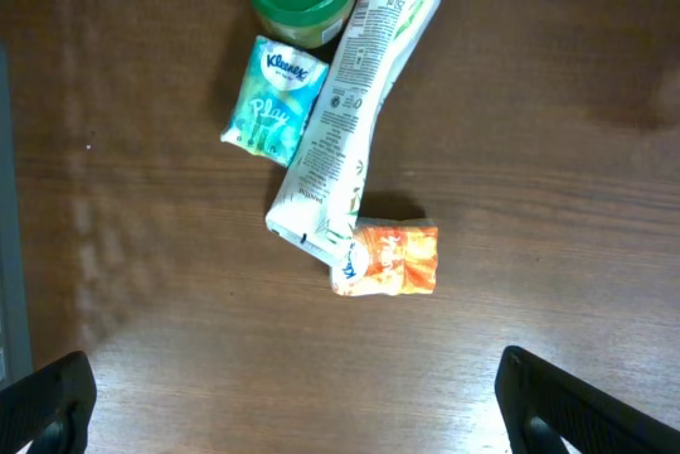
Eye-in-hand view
<question>In OpenGL-style texture coordinates with v = 0 at the bottom of the image, which has the greater v, the orange packet at (388, 266) or the blue-green Kleenex pack at (285, 76)?</question>
<answer>the blue-green Kleenex pack</answer>
<question>Moving the blue-green Kleenex pack at (285, 76) only sideways to close the gap with the orange packet at (388, 266), does it go left or right?</question>
<answer>right</answer>
